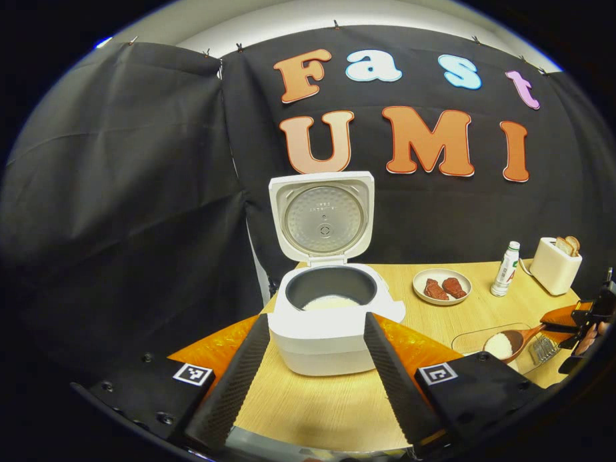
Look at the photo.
Any idea how far the spot at pixel column 437, row 195 is from the spot at pixel column 213, row 218, in centimetres? Number only.
Answer: 90.6
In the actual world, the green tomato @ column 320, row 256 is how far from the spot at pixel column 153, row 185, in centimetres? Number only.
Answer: no green tomato in this image
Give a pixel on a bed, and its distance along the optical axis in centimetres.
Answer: no bed in view
Find the cooker and give the pixel.
Answer: column 328, row 315
